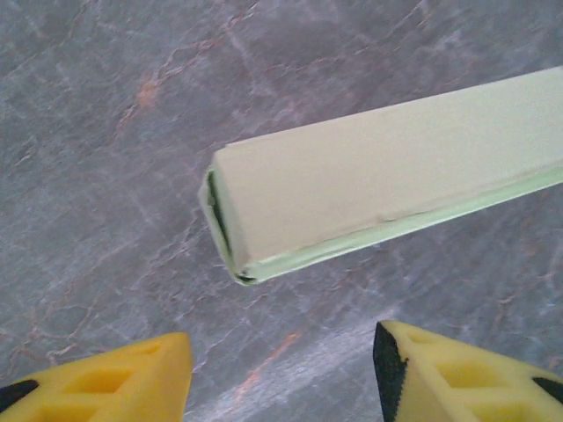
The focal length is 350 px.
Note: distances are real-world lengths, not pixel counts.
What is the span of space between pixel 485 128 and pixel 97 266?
196 millimetres

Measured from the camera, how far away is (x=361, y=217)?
0.109 metres

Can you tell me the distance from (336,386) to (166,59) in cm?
22.5

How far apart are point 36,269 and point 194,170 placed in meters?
0.099

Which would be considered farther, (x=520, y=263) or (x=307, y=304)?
(x=520, y=263)

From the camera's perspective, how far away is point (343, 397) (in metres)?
0.220

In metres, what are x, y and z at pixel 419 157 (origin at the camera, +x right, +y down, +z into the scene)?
(0.049, -0.019, 0.118)

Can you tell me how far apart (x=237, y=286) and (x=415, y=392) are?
0.147 meters

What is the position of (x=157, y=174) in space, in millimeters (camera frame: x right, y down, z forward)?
(-69, -21, 197)

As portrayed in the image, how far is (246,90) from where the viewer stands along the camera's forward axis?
0.210 m

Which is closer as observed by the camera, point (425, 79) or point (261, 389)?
point (261, 389)

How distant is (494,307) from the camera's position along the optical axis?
0.249 meters

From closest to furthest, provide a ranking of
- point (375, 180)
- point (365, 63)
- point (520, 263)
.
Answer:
point (375, 180) → point (365, 63) → point (520, 263)

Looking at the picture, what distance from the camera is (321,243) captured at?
105 millimetres

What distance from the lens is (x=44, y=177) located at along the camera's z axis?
0.184 m

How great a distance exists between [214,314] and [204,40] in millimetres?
162

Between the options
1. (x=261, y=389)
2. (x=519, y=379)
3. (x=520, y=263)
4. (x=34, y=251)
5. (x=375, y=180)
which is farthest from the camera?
(x=520, y=263)

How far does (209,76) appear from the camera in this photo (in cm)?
20.5

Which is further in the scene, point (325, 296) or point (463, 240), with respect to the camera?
point (463, 240)

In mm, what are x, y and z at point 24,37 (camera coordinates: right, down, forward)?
(-135, -93, 183)

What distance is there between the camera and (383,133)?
118 millimetres

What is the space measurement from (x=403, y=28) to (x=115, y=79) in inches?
7.46

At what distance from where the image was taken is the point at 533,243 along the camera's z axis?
258 millimetres
